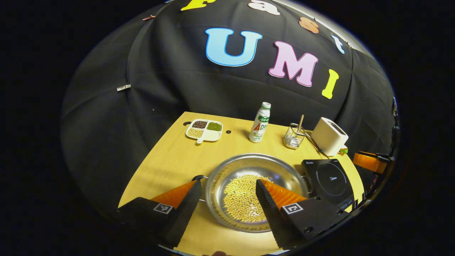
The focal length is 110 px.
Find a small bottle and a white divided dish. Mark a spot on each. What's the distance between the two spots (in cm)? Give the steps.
Small bottle: pixel (263, 116), depth ≈ 44.0 cm
White divided dish: pixel (210, 135), depth ≈ 48.6 cm
Difference in the image plane ≈ 23.4 cm
Depth difference = 48.6 - 44.0 = 4.6 cm
Total distance = √(difference in the image plane² + depth difference²) = √(23.4² + 4.6²) = 23.8 cm
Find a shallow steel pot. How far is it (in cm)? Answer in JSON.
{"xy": [261, 164], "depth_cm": 34.6}
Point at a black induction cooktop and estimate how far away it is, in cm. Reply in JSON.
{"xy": [318, 171], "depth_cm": 30.5}
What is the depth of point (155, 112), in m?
0.67
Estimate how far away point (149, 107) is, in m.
0.64
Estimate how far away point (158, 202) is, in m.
0.07
